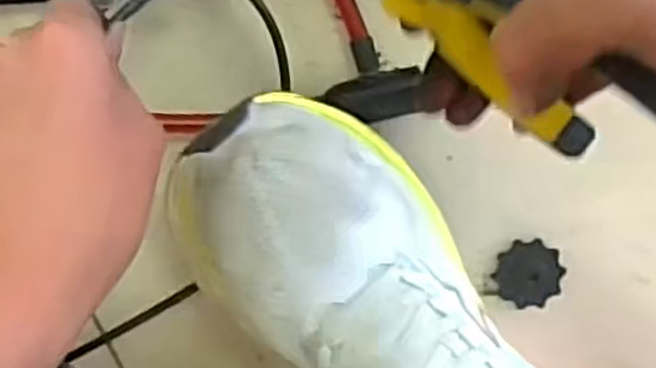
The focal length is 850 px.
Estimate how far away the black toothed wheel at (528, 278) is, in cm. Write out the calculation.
Edges: (490, 273), (565, 273)
Actual size ≈ 3.8 cm
Apparent size = 565 - 490 = 75 px
Distance = focal length · actual size / apparent size = 850 · 3.8 / 75 = 43.1 cm
